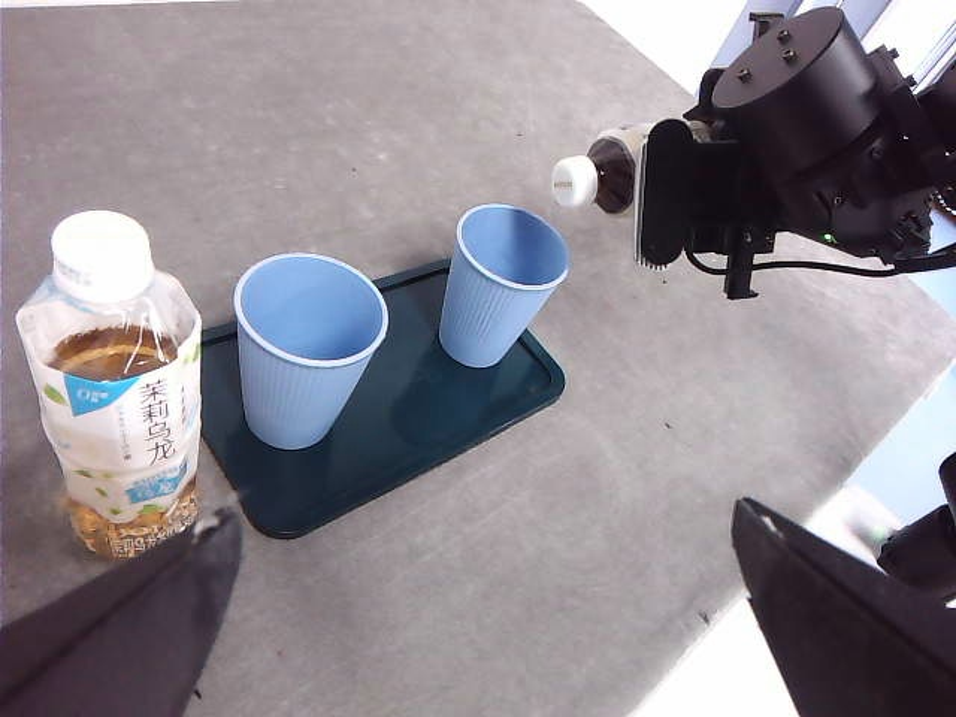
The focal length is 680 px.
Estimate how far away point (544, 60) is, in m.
0.95
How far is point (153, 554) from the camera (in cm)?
10.2
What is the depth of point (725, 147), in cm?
35.6
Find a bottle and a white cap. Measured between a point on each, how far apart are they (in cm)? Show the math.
Bottle: pixel (111, 327), depth ≈ 26.0 cm
White cap: pixel (100, 247), depth ≈ 24.2 cm
Gap in the image plane ≈ 2.8 cm
Depth gap = 26.0 - 24.2 = 1.8 cm
Distance = sqrt(gap in the image plane^2 + depth gap^2) = sqrt(2.8^2 + 1.8^2) = 3.3 cm
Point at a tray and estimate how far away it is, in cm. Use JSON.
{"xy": [420, 407], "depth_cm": 51.1}
